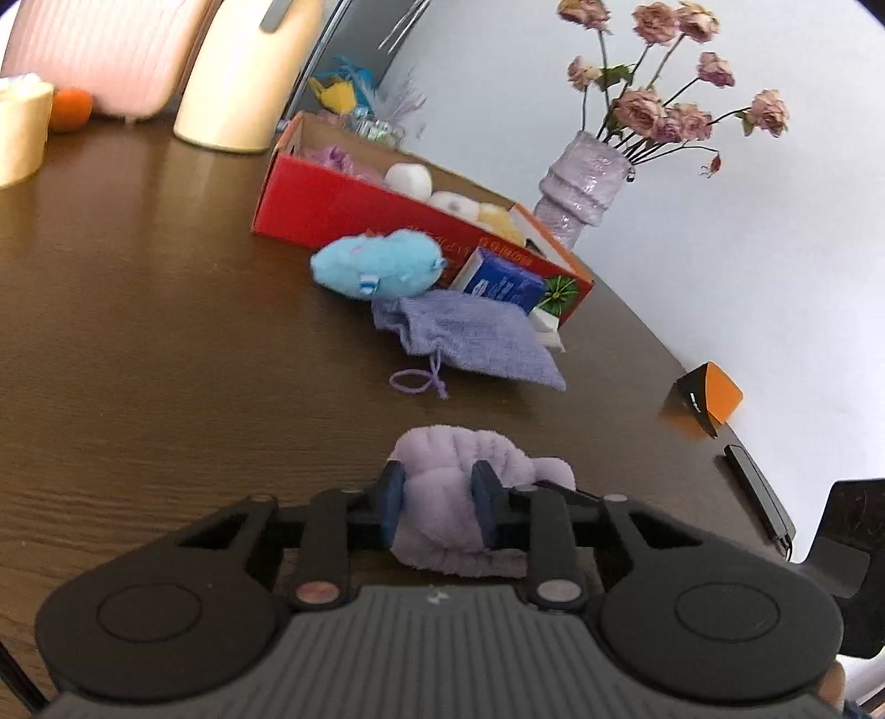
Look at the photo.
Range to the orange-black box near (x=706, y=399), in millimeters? Approximately 525 mm.
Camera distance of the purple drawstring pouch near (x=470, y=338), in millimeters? I'd say 271 mm.
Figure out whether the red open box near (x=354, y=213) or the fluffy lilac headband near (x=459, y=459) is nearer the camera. The fluffy lilac headband is in front.
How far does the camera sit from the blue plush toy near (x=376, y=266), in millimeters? Approximately 248 mm.
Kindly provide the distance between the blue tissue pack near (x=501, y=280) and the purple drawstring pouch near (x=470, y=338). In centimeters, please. That's roughly 9.2 cm.
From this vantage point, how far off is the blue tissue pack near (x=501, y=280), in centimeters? Maybe 33.8 cm.
